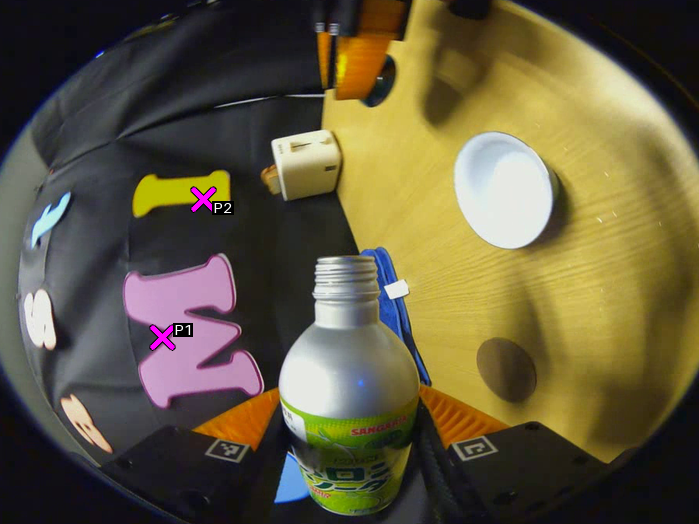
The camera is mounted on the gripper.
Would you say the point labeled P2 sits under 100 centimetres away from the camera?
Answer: yes
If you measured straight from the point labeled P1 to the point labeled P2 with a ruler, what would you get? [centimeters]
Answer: 43.3 centimetres
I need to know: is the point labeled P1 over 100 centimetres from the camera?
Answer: no
